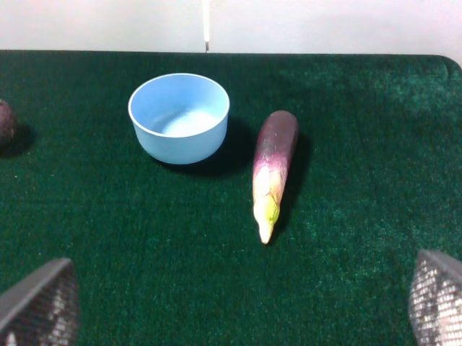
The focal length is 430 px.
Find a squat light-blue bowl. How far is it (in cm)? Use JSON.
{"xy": [179, 116], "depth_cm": 54.7}
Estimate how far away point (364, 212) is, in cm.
45.2
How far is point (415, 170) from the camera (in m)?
0.49
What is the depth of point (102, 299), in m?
0.39
